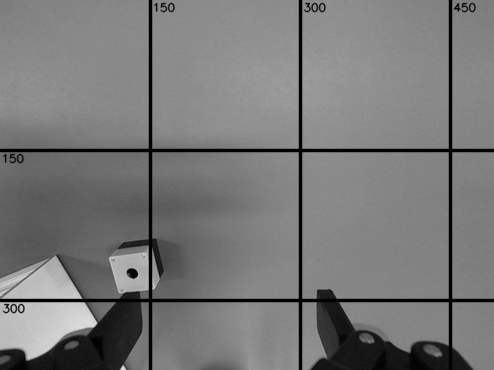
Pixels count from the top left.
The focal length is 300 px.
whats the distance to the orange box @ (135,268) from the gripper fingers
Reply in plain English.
Looks like 44.5 centimeters.
